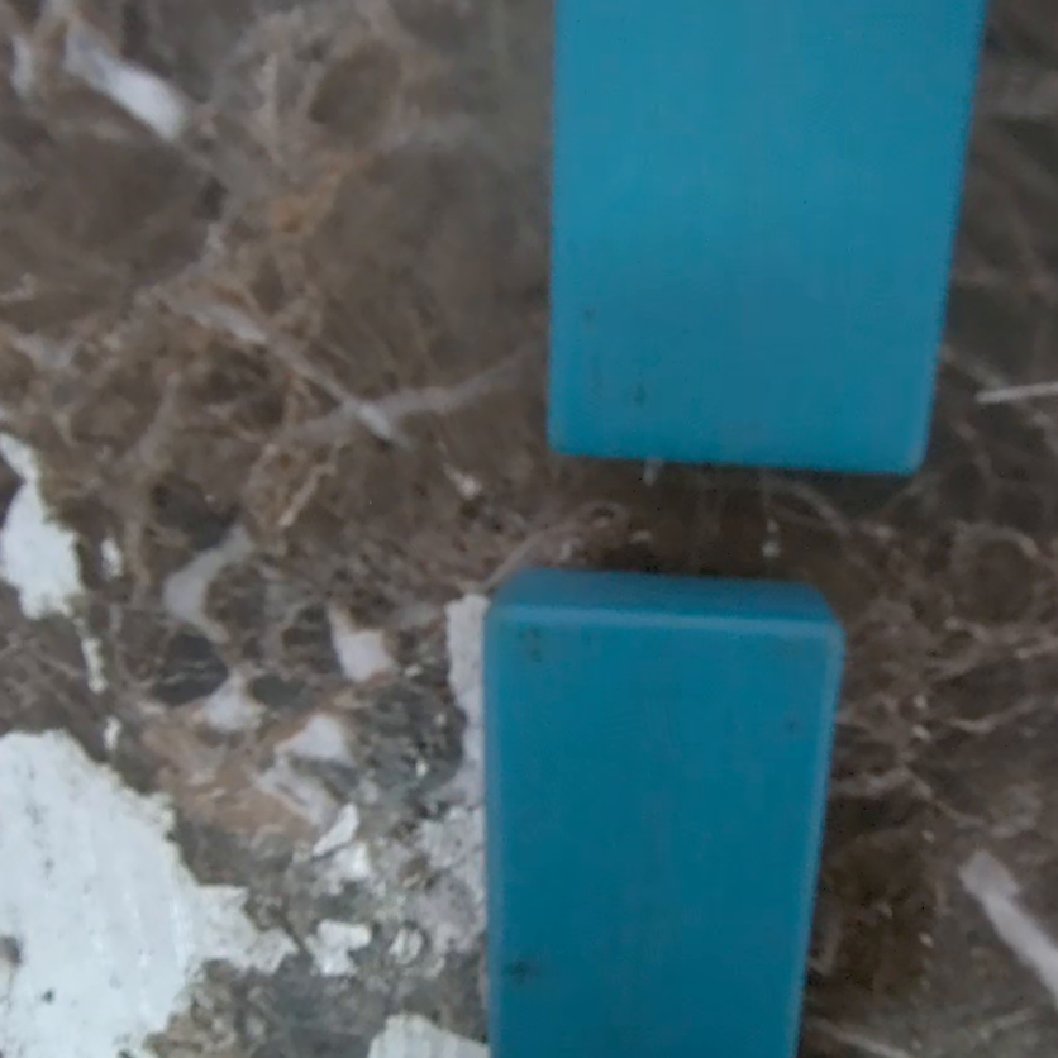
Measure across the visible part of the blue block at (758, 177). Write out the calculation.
Real size ~ 2.8 cm
Edge pixels: (553, 172), (959, 182)
Size in pixels = sqrt((959 - 553)**2 + (182 - 172)**2) = 406 px
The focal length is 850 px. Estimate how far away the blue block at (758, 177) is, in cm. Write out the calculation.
Depth = focal length * real size / size in pixels = 850 * 2.8 / 406 = 5.9 cm
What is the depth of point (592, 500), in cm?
8.1
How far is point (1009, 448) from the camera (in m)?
0.078
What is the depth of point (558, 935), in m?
0.073
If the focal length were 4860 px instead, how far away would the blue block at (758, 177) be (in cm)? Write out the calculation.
Depth = focal length * real size / size in pixels = 4860 * 2.8 / 406 = 33.5 cm
